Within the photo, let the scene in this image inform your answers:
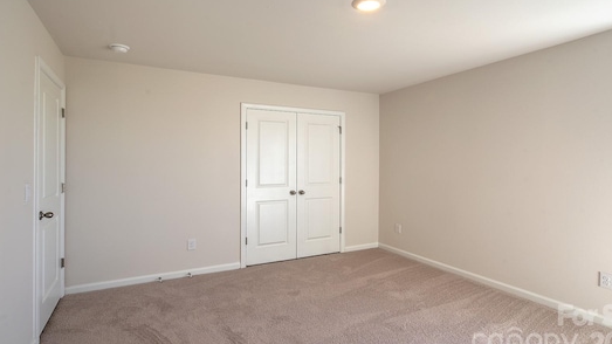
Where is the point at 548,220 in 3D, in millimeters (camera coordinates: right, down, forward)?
(2217, 441, 3073)

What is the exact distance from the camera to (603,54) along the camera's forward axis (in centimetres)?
266

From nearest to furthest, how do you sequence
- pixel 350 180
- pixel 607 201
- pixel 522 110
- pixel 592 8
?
pixel 592 8 < pixel 607 201 < pixel 522 110 < pixel 350 180

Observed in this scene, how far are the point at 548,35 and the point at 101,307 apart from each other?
14.8ft

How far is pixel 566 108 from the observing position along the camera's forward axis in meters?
2.90

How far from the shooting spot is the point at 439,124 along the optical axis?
413cm

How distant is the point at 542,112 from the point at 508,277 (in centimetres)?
166

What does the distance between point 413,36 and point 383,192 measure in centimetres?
275

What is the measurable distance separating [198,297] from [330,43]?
2.69m

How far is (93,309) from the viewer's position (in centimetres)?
298

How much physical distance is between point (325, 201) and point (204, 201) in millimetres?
1716

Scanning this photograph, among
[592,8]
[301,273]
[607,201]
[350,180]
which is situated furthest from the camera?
[350,180]

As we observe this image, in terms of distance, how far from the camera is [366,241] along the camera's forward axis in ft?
16.8

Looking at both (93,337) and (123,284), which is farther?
(123,284)

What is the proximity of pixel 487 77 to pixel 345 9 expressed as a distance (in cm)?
210

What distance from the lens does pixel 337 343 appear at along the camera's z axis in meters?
2.47

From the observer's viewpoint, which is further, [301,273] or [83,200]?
[301,273]

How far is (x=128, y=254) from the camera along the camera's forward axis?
3.58 meters

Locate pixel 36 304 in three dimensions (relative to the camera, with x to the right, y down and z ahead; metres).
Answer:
(-1.89, 0.93, 2.35)

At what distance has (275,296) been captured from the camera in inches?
130

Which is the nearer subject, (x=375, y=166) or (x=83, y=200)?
(x=83, y=200)

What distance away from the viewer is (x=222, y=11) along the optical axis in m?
2.29

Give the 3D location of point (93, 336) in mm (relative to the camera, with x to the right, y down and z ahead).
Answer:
(-1605, 1236, 2536)
